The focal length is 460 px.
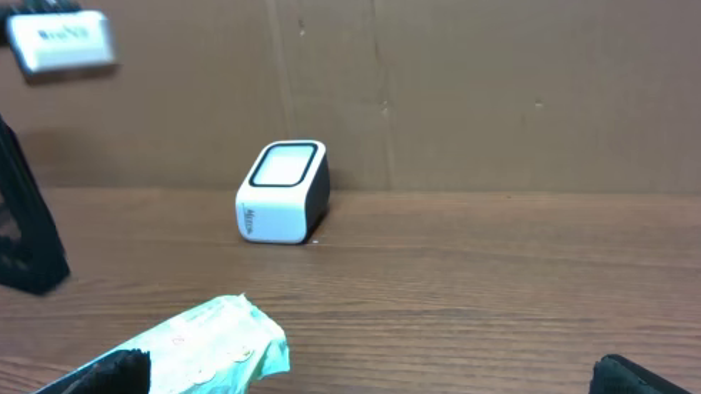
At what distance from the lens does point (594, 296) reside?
386 millimetres

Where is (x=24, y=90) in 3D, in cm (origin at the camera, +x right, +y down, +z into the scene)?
(-54.3, -17.8, 79.7)

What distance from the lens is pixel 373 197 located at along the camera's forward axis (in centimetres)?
63.8

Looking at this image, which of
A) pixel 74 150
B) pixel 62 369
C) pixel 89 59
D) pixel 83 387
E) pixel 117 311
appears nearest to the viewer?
pixel 83 387

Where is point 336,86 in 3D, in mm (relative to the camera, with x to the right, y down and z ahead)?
(-18, -146, 618)

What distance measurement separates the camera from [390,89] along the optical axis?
0.596 meters

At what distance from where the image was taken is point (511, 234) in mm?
497

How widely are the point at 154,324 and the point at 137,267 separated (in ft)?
0.412

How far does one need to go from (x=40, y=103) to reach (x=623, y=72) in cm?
87.7

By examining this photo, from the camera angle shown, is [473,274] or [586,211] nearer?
[473,274]

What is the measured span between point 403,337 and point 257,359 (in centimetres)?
17.7

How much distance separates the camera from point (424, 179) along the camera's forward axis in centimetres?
63.1

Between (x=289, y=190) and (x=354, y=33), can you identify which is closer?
(x=289, y=190)

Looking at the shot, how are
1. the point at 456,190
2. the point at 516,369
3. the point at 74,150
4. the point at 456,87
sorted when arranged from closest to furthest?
the point at 516,369, the point at 456,87, the point at 456,190, the point at 74,150

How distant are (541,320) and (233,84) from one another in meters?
0.509

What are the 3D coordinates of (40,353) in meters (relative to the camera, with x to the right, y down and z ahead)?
(-0.274, 0.139, 0.416)

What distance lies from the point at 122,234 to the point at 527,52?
1.838 feet

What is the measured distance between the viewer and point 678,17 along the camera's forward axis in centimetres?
46.4

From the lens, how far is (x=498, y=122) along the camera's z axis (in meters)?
0.567

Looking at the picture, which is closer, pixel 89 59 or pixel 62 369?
pixel 89 59

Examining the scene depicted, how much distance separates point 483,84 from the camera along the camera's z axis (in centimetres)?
55.6

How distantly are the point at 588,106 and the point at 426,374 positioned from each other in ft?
1.238

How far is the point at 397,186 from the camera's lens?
64.9cm
